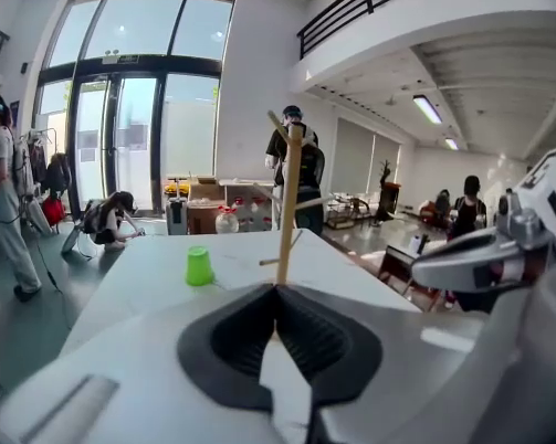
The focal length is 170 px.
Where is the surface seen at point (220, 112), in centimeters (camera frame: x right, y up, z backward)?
(-88.7, 168.4, -214.4)

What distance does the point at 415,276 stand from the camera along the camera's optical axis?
136 mm

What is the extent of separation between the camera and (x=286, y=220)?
0.266 m

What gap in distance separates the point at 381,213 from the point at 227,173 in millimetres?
4243

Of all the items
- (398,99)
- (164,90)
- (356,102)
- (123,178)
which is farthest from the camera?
(356,102)

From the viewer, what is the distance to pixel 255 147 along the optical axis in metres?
2.564

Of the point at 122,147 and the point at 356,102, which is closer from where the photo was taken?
the point at 122,147

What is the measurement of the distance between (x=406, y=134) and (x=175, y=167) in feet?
20.761

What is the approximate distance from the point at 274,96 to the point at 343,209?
291.1 centimetres

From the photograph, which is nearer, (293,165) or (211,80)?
(293,165)

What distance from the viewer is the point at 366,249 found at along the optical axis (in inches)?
114.03

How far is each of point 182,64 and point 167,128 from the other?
3.684 ft

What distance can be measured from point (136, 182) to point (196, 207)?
1444mm

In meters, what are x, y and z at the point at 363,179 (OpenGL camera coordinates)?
(2.278, 1.092, -4.079)

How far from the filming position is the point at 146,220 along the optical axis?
7.745 ft

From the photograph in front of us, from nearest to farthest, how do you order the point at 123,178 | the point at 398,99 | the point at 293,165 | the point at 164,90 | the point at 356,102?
the point at 293,165, the point at 164,90, the point at 123,178, the point at 398,99, the point at 356,102

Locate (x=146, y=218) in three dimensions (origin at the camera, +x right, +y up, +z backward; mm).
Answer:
(-2234, 12, -2387)

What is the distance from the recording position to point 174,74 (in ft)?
5.880

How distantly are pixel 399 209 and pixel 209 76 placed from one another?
20.815ft

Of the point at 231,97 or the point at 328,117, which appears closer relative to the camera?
the point at 231,97

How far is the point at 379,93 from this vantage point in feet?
7.468

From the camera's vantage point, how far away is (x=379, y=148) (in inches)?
157.82

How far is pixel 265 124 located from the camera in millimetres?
2490
